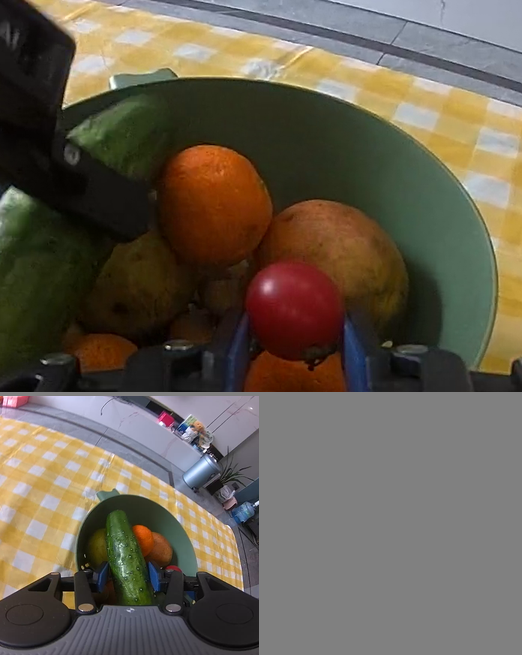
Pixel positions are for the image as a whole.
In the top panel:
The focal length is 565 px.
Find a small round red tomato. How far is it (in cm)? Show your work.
Location: (295, 309)
Endpoints: (288, 360), (300, 262)
Size in the image = √((300 - 288)² + (360 - 262)²) = 99 px
True size ≈ 2.5 cm
Distance = focal length × true size / size in the image = 565 × 2.5 / 99 = 14.3 cm
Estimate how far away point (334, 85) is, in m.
0.418
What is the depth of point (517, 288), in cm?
27.6
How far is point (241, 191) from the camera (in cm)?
20.2
